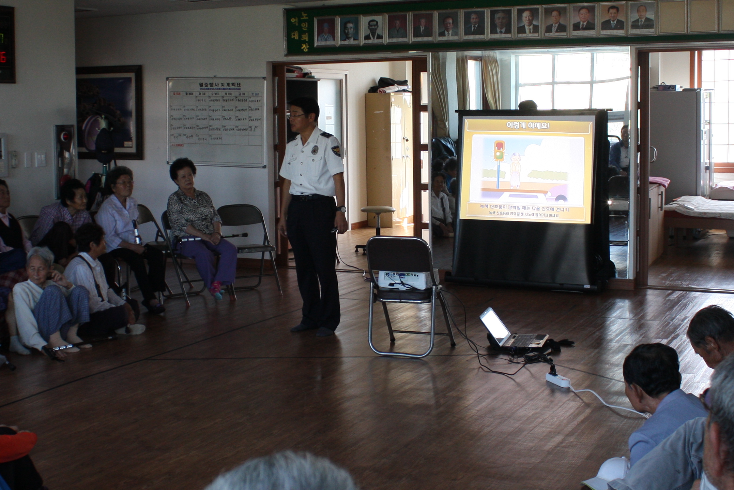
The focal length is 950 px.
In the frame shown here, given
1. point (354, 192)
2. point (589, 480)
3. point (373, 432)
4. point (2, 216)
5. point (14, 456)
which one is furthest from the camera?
point (354, 192)

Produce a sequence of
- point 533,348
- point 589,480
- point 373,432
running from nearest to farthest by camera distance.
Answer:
point 589,480 → point 373,432 → point 533,348

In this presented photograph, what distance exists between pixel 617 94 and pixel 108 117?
5.61 meters

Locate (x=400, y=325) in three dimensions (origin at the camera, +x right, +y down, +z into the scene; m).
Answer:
(0.26, 0.62, 7.44)

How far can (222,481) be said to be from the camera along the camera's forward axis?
1.04 meters

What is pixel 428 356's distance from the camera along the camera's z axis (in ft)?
21.2

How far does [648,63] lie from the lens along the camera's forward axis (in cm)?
892

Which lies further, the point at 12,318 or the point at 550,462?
the point at 12,318

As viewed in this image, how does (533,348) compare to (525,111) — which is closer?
(533,348)

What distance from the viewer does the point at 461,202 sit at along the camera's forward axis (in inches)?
357

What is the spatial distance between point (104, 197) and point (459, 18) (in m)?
3.87

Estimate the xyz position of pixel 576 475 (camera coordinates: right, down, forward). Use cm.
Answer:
(92, 101, 431)

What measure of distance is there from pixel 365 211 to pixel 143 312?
413 centimetres

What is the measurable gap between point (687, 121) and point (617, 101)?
4160 millimetres

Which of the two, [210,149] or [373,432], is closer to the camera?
[373,432]

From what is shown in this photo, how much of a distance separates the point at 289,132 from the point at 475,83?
225 cm

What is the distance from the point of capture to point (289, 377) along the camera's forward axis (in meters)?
5.89

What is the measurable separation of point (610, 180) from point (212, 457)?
18.3 ft

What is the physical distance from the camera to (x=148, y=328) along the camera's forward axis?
7381mm

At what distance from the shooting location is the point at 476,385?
5.75 metres

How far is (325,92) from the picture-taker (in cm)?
1264

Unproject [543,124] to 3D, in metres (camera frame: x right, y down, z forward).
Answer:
(1.59, -1.10, 8.72)

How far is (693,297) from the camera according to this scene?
8559 millimetres
